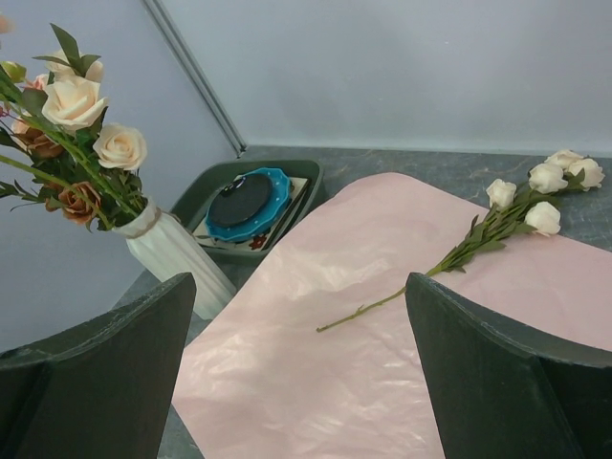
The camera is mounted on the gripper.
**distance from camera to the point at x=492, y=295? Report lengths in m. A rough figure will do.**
Depth: 0.49 m.

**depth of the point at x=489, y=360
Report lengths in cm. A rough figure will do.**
8 cm, roughly.

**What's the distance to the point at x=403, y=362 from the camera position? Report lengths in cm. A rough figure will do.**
It's about 48 cm away.

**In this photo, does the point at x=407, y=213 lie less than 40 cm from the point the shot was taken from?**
no

